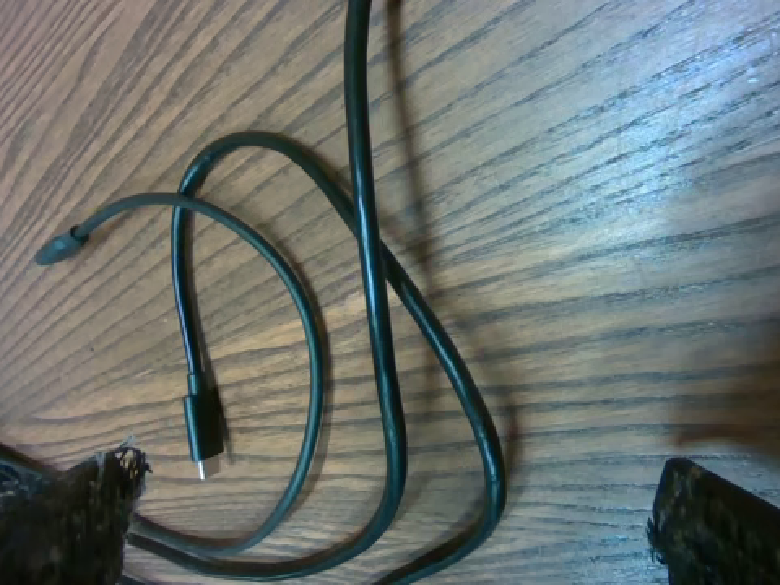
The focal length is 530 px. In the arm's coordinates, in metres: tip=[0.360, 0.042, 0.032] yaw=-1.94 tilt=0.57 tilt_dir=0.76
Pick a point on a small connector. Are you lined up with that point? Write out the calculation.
Small connector: pixel (202, 405)
Where the gripper would land: (479, 409)
Gap right in the image ≈ -0.104 m
Gap up in the image ≈ -0.023 m
Image right, in the arm's axes = (cos(yaw), sin(yaw)) = (cos(-1.94), sin(-1.94)) = (-0.361, -0.933)
Image up, in the arm's axes = (-sin(yaw), cos(yaw)) = (0.933, -0.361)
Move = gap right × image right + gap up × image up = -0.104 × (-0.361, -0.933) + (-0.023) × (0.933, -0.361) = (0.016, 0.105) m
Target = tip + move = (0.360, 0.042) + (0.016, 0.105) = (0.376, 0.147) m
Distance to move = √(0.016² + 0.105²) = 0.106 m
Lined up (within 0.02 m)? 0.106 ≥ 0.02, so no
